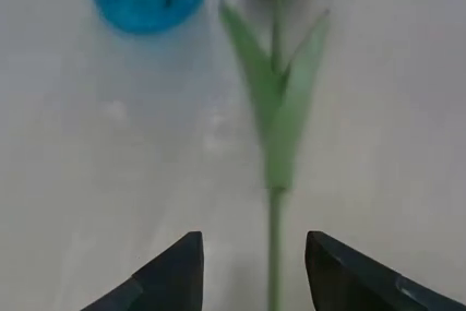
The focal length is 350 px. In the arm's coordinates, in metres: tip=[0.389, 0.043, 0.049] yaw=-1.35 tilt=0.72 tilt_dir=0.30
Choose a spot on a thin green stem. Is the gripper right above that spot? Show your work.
Thin green stem: pixel (275, 260)
Spot straight below the gripper: (252, 272)
Offset right in the image ≈ 0.010 m
Offset up in the image ≈ 0.005 m
Image right, in the arm's axes = (cos(yaw), sin(yaw)) = (cos(-1.35), sin(-1.35)) = (0.219, -0.976)
Image up, in the arm's axes = (-sin(yaw), cos(yaw)) = (0.976, 0.219)
Move = offset right · image right + offset up · image up = 0.010 · (0.219, -0.976) + 0.005 · (0.976, 0.219) = (0.007, -0.009) m
Goal = tip + move = (0.389, 0.043) + (0.007, -0.009) = (0.396, 0.034) m
Length of the move = √(0.007² + (-0.009)²) = 0.011 m
Lined up (within 0.02 m)? 0.011 < 0.02, so yes
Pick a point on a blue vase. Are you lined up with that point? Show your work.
Blue vase: pixel (146, 4)
Spot straight below the gripper: (252, 272)
Offset right in the image ≈ -0.050 m
Offset up in the image ≈ 0.132 m
Image right, in the arm's axes = (cos(yaw), sin(yaw)) = (cos(-1.35), sin(-1.35)) = (0.219, -0.976)
Image up, in the arm's axes = (-sin(yaw), cos(yaw)) = (0.976, 0.219)
Move = offset right · image right + offset up · image up = -0.050 · (0.219, -0.976) + 0.132 · (0.976, 0.219) = (0.118, 0.078) m
Goal = tip + move = (0.389, 0.043) + (0.118, 0.078) = (0.507, 0.121) m
Length of the move = √(0.118² + 0.078²) = 0.141 m
Lined up (within 0.02 m)? 0.141 ≥ 0.02, so no
